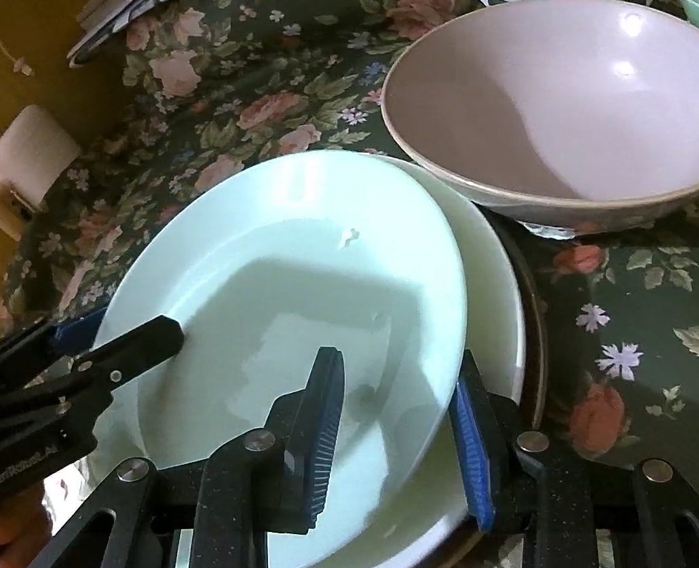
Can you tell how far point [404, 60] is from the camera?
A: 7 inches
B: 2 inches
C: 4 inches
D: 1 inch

A

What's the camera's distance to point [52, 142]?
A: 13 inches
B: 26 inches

A

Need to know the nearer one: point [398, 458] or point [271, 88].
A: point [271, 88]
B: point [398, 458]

B

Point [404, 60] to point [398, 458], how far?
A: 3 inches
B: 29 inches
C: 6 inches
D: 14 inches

C

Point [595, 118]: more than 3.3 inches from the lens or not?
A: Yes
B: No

A

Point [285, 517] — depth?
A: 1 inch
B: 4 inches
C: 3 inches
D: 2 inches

C

